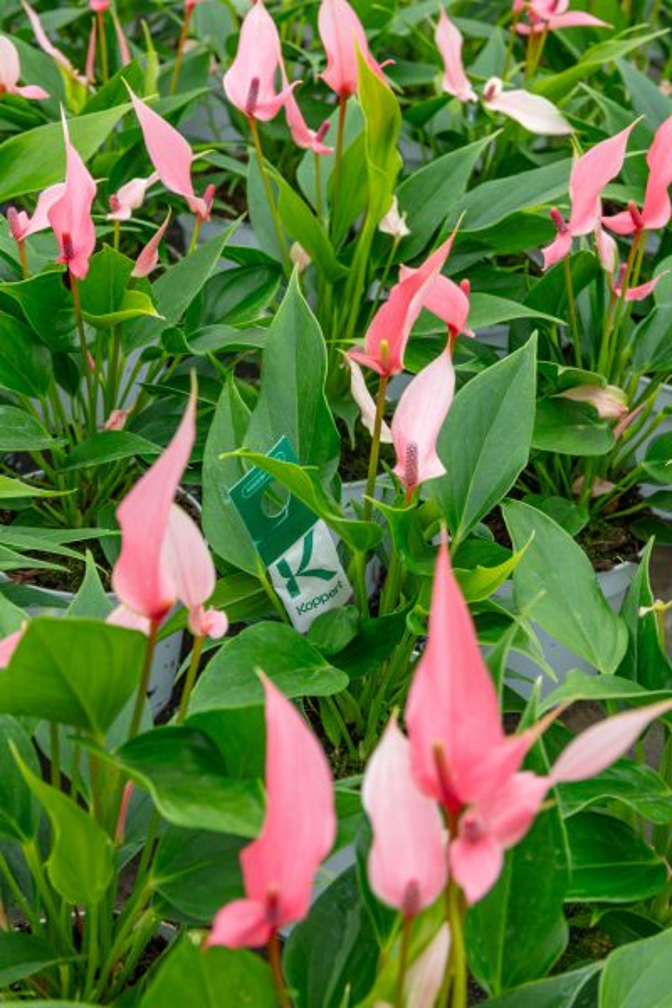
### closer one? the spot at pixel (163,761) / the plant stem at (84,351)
The spot at pixel (163,761).

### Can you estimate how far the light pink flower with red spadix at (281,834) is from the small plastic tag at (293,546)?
Around 0.41 m.

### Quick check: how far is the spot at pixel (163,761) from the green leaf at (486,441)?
Around 0.39 m.

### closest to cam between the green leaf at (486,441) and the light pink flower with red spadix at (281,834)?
The light pink flower with red spadix.

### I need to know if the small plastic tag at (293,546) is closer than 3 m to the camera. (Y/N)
Y.

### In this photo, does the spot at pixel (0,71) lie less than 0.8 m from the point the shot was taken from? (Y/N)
N.

